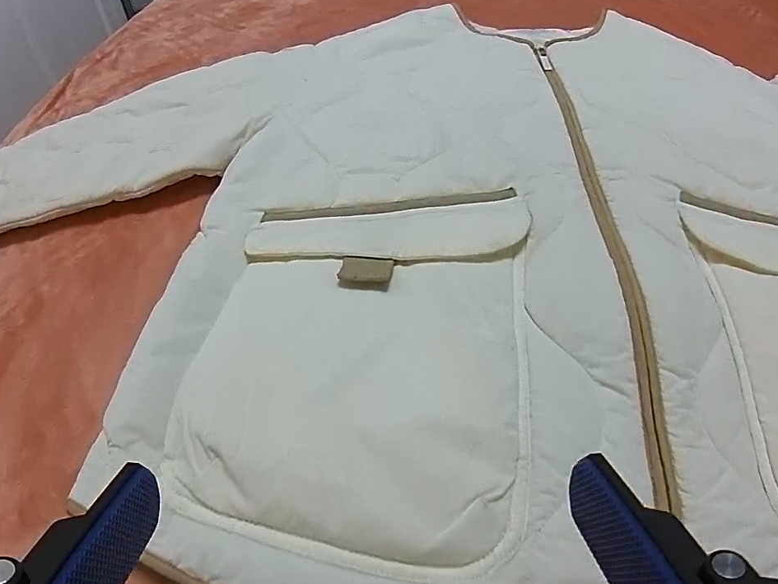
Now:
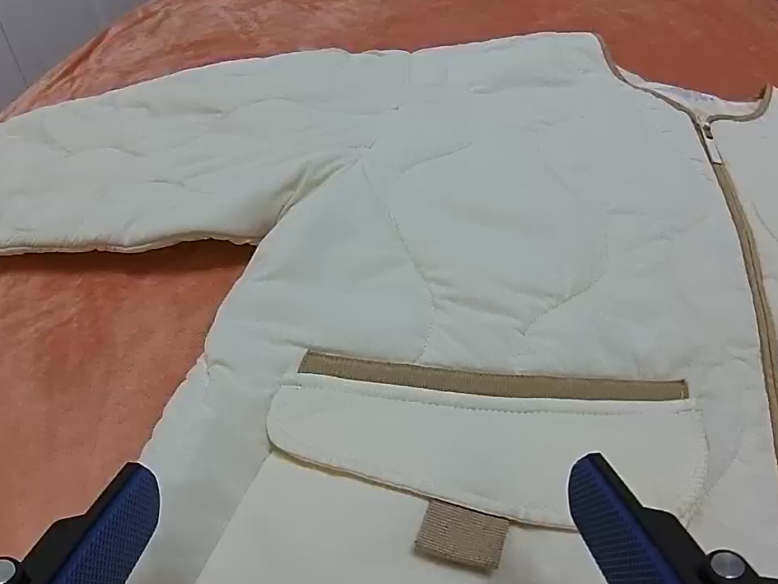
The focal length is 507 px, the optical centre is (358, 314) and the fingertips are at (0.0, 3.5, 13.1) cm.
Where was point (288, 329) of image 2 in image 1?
[251, 203]
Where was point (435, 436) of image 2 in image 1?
[346, 232]
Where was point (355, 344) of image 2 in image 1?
[292, 203]
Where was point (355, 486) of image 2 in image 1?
[300, 263]
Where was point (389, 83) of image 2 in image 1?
[298, 65]
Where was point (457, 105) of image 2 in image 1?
[346, 70]
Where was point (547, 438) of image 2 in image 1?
[417, 224]
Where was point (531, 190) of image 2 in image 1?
[399, 109]
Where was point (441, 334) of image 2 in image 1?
[346, 190]
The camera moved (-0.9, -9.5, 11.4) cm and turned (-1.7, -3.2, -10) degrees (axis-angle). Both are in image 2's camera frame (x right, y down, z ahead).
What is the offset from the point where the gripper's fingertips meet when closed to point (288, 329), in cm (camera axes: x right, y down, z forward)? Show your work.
Same point in image 1: (251, 203)
Lens distortion: small
Without the rotation = (251, 203) rotated by (1.7, 3.2, 10) degrees = (302, 174)
Disparity in y = 174 − 329 = -155 px
Pixels from centre = 174 − 314 = -140 px
Depth = (focal length × move down − pixels from centre × move ahead) / disparity = (507 × (-9.5) − (-140) × 11.4) / (-155) = (-4816.5 − (-1596)) / (-155) = -3220.5 / (-155) = 20.8 cm
Right of the camera = (x − centre x) × depth / focal length = (288 − 358) × 20.8 / 507 = -2.9 cm
Down from the camera = (y − centre y) × depth / focal length = (329 − 314) × 20.8 / 507 = 0.6 cm
From the fingertips = (right, down, depth) − fingertips = (-2.9, 0.6, 20.8) − (0.0, 3.5, 13.1) = (-2.9, -2.9, 7.7) cm
If I closed now, would that point be between the fingertips? no
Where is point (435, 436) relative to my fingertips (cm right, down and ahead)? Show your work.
Same point in image 1: (346, 232)
Lens distortion: small
Without the rotation = (346, 232) rotated by (1.7, 3.2, 10) degrees = (390, 218)
Disparity in y = 218 − 436 = -218 px
Pixels from centre = 218 − 314 = -96 px
Depth = (focal length × move down − pixels from centre × move ahead) / disparity = (507 × (-9.5) − (-96) × 11.4) / (-218) = (-4816.5 − (-1094.4)) / (-218) = -3722.1 / (-218) = 17.1 cm
Right of the camera ≈ 2.7 cm
Down from the camera ≈ 4.3 cm
From the fingertips = (right, down, depth) − fingertips = (2.7, 4.3, 17.1) − (0.0, 3.5, 13.1) = (2.7, 0.8, 4.0) cm
If I closed now, would that point be between the fingertips? no
